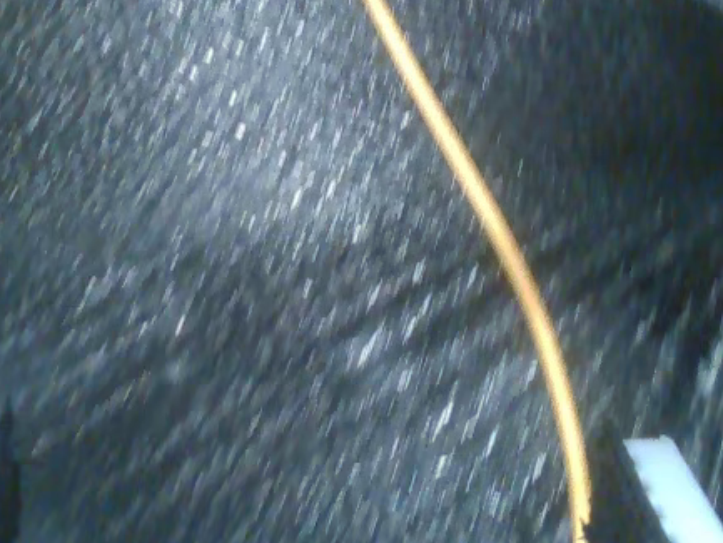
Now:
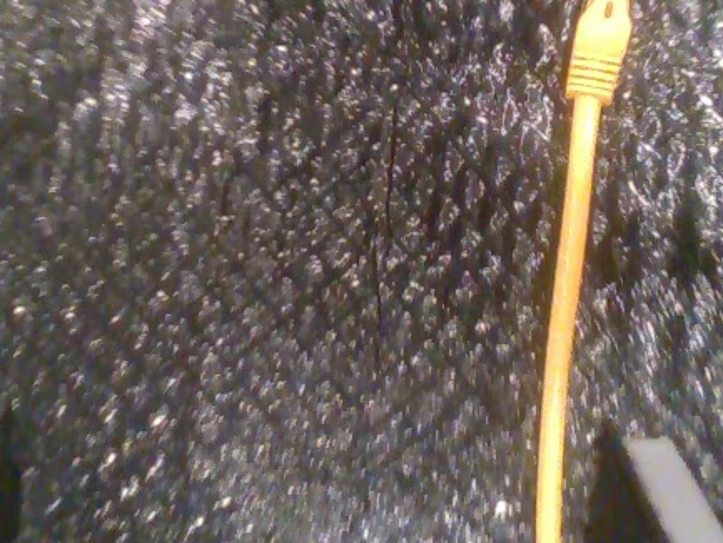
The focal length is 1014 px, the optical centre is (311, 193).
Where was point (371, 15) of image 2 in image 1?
out of view
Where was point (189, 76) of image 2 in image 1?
out of view
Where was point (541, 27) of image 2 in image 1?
out of view
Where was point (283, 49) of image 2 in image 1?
out of view
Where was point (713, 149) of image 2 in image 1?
out of view
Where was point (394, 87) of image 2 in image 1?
out of view
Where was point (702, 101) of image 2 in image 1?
out of view
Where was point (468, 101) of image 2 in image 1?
out of view
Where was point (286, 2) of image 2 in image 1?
out of view
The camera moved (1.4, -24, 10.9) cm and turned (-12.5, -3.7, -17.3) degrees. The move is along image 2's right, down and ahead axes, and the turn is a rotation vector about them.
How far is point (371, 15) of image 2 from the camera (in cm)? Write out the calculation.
Same point in image 1: out of view, so can't triangulate
Depth ≈ 25.3 cm
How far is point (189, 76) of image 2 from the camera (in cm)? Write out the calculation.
Same point in image 1: out of view, so can't triangulate
Depth ≈ 25.6 cm
